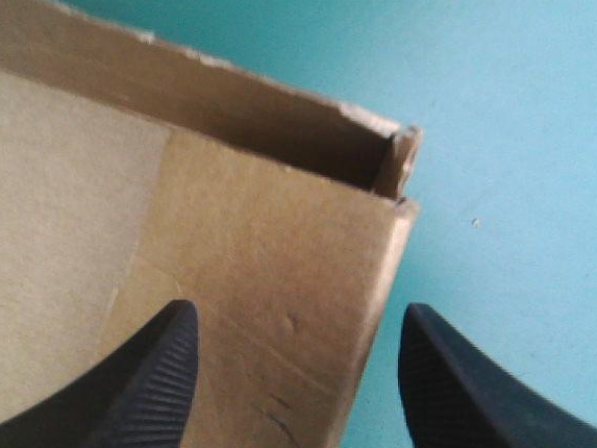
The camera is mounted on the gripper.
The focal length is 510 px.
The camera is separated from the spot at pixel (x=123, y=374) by 86 mm.
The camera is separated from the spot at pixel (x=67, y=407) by 76 mm.
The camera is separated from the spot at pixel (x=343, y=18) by 213 mm.
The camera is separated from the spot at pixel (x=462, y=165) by 212 mm.
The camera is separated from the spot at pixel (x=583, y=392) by 213 mm.
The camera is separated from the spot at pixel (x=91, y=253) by 226 mm.
